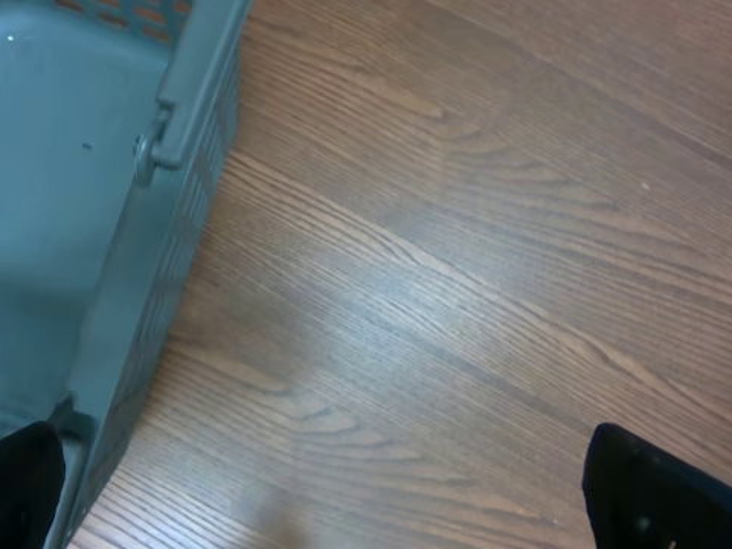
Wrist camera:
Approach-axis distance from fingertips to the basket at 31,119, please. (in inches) 14.0 inches
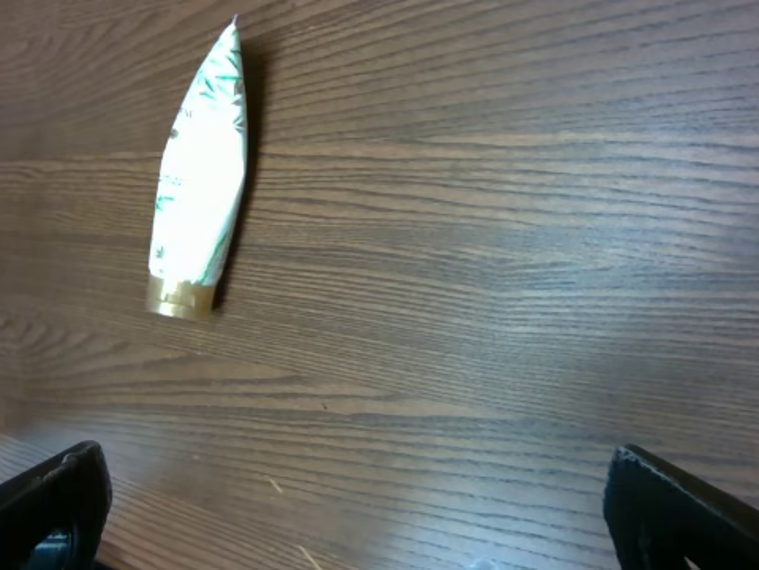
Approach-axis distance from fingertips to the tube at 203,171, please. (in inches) 11.3 inches
